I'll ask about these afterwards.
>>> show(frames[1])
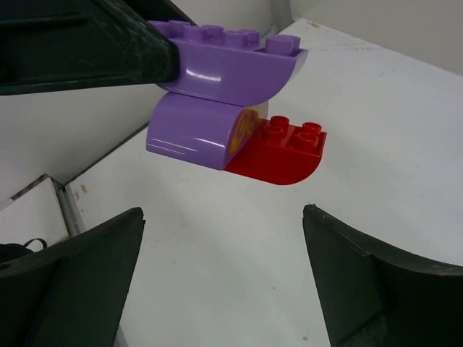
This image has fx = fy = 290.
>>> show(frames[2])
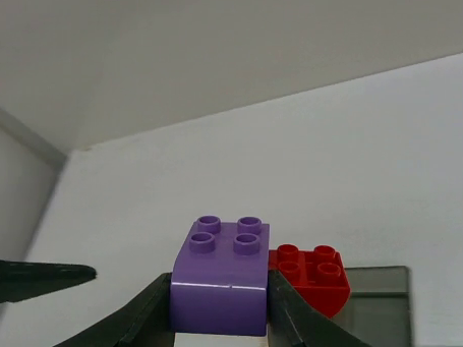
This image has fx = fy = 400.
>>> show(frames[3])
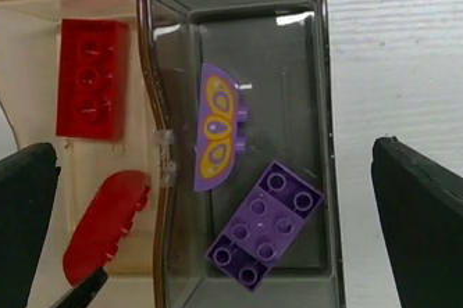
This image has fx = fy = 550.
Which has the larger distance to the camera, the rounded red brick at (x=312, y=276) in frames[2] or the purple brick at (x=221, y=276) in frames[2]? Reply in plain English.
Farther: the rounded red brick

